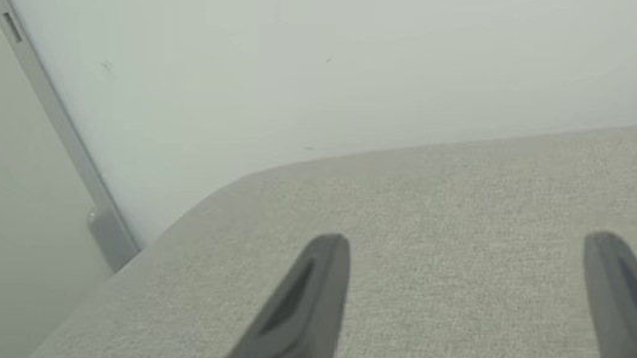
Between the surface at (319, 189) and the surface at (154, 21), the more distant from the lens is the surface at (154, 21).
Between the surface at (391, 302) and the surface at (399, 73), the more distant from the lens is the surface at (399, 73).
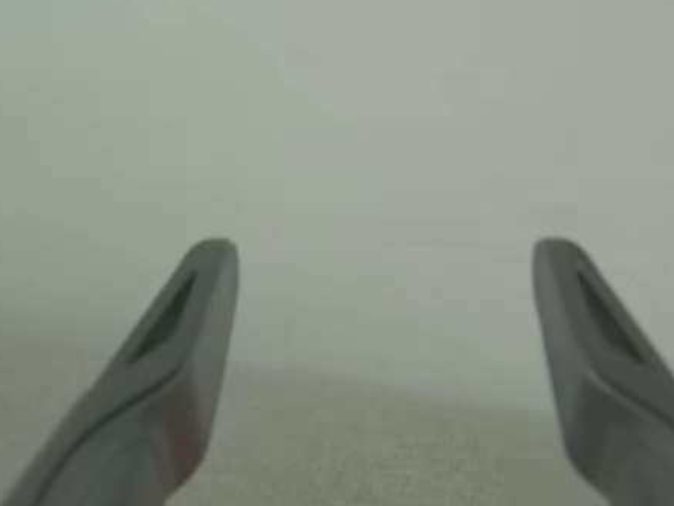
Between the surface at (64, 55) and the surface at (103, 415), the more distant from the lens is the surface at (64, 55).
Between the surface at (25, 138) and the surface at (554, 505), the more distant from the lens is the surface at (25, 138).
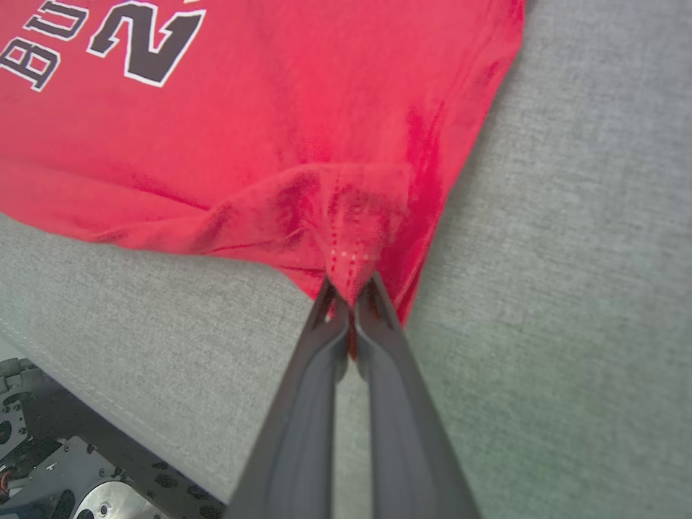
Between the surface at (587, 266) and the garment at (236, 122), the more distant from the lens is the garment at (236, 122).
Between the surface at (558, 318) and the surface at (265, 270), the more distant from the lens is the surface at (265, 270).
